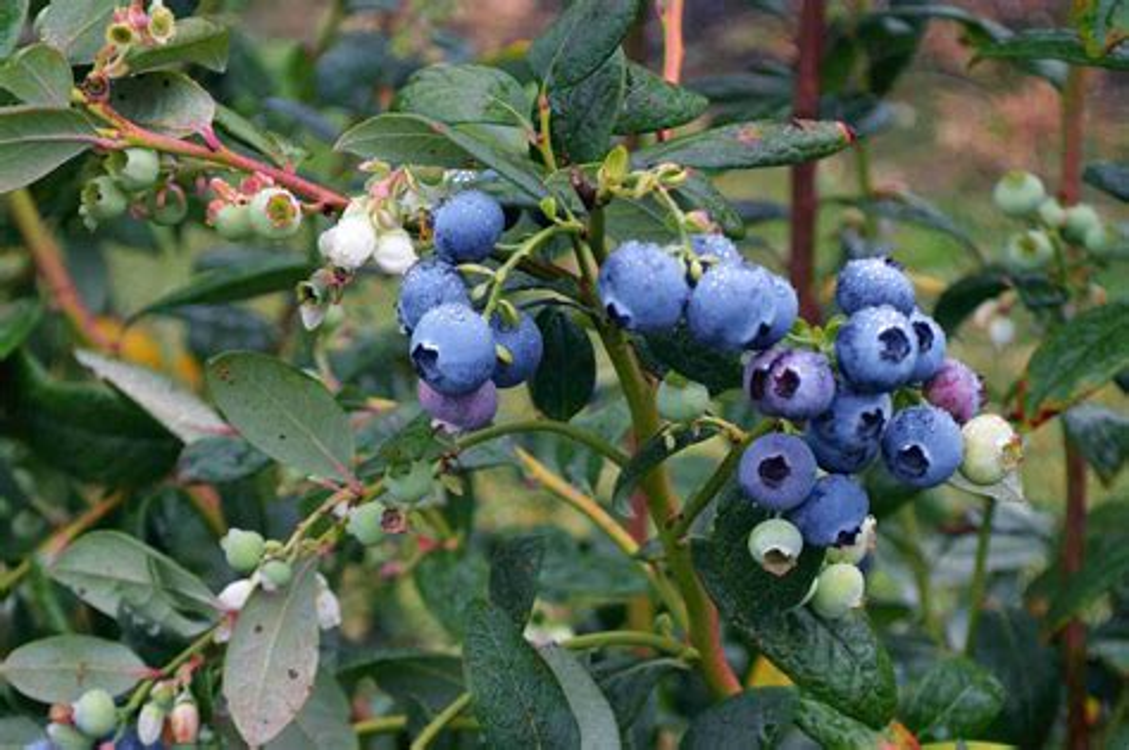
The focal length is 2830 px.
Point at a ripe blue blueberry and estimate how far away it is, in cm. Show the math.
Pixel: (453, 351)
Endpoints: (437, 308), (470, 391)
Size in pixels = √((470 - 437)² + (391 - 308)²) = 89 px
True size ≈ 1.5 cm
Distance from the camera = focal length × true size / size in pixels = 2830 × 1.5 / 89 = 47.7 cm
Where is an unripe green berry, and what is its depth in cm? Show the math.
Pixel: (989, 448)
Endpoints: (987, 484), (994, 415)
Size in pixels = √((994 - 987)² + (484 - 415)²) = 69 px
True size ≈ 1.2 cm
Distance from the camera = focal length × true size / size in pixels = 2830 × 1.2 / 69 = 49.2 cm
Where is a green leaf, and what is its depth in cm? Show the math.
Pixel: (751, 146)
Endpoints: (634, 155), (853, 136)
Size in pixels = √((853 - 634)² + (155 - 136)²) = 220 px
True size ≈ 4.1 cm
Distance from the camera = focal length × true size / size in pixels = 2830 × 4.1 / 220 = 52.7 cm
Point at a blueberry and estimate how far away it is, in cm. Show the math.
Pixel: (644, 289)
Endpoints: (613, 253), (675, 325)
Size in pixels = √((675 - 613)² + (325 - 253)²) = 95 px
True size ≈ 1.6 cm
Distance from the camera = focal length × true size / size in pixels = 2830 × 1.6 / 95 = 47.7 cm
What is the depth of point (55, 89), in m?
0.52
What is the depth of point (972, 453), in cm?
49.6
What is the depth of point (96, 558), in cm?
63.4
